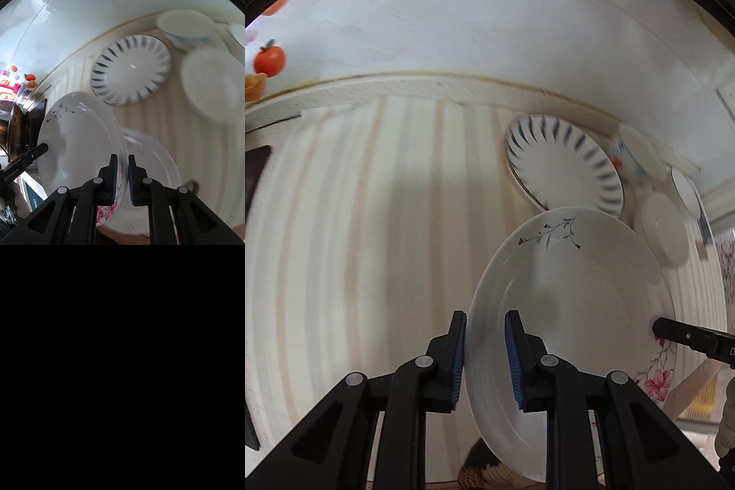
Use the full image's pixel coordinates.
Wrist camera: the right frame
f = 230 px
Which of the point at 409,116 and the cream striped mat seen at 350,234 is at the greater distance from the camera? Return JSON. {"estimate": "point at 409,116"}
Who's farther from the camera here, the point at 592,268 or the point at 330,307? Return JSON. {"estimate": "point at 330,307"}
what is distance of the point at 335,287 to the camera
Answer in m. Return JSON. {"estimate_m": 0.194}
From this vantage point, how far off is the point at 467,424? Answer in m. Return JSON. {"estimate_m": 0.183}
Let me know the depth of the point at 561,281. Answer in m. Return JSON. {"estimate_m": 0.153}
